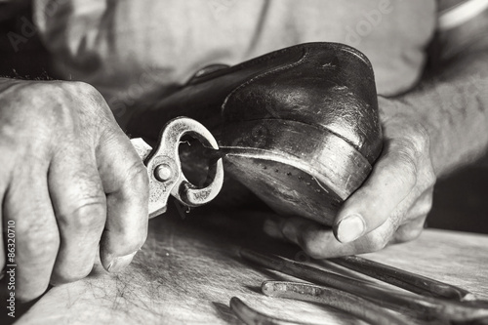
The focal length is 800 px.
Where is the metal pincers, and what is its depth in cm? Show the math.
Position in the image: (172, 167)
Edges: (175, 118), (180, 201)
Apparent size = √((180 − 175)² + (201 − 118)²) = 83 px
Actual size ≈ 4.4 cm
Distance = focal length × actual size ÷ apparent size = 800 × 4.4 ÷ 83 = 42.4 cm
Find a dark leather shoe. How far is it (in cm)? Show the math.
Position in the image: (287, 123)
Edges: (137, 117), (381, 141)
Apparent size = √((381 − 137)² + (141 − 117)²) = 245 px
Actual size ≈ 14.1 cm
Distance = focal length × actual size ÷ apparent size = 800 × 14.1 ÷ 245 = 46.0 cm
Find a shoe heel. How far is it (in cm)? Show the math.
Position in the image: (294, 166)
Edges: (216, 137), (356, 187)
Apparent size = √((356 − 216)² + (187 − 137)²) = 149 px
Actual size ≈ 8.4 cm
Distance = focal length × actual size ÷ apparent size = 800 × 8.4 ÷ 149 = 45.1 cm
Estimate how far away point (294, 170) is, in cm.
43.8
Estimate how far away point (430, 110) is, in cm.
65.0
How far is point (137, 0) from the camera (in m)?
0.620
